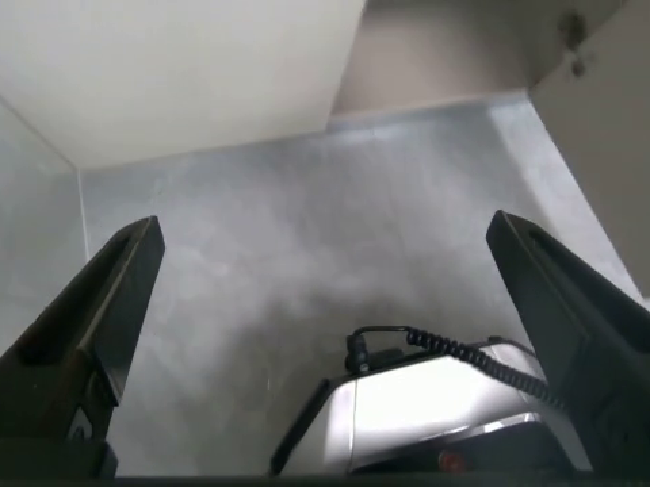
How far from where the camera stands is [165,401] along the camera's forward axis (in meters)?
0.70

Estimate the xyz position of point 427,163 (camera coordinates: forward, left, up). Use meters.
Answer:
(0.857, -0.193, 0.154)

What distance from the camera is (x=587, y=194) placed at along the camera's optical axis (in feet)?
2.47

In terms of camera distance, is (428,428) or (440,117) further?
(440,117)

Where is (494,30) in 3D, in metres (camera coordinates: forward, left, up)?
(0.782, -0.293, 0.371)

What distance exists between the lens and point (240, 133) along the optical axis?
25.91 inches

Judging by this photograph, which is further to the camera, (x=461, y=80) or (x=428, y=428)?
(x=461, y=80)

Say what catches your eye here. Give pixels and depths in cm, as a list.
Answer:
- grey floor (310,203): 80.5 cm

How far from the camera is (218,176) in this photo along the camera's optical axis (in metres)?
0.79

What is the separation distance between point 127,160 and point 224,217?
19.2 centimetres

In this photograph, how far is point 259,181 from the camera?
2.618ft

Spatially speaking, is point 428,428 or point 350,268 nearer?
point 428,428

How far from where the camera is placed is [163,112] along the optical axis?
0.55 m

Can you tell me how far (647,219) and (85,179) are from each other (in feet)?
2.96

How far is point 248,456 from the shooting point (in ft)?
2.29

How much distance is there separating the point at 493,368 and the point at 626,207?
0.37 meters

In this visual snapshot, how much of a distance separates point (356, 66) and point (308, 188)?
0.22 metres

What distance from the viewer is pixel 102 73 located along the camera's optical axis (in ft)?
1.45
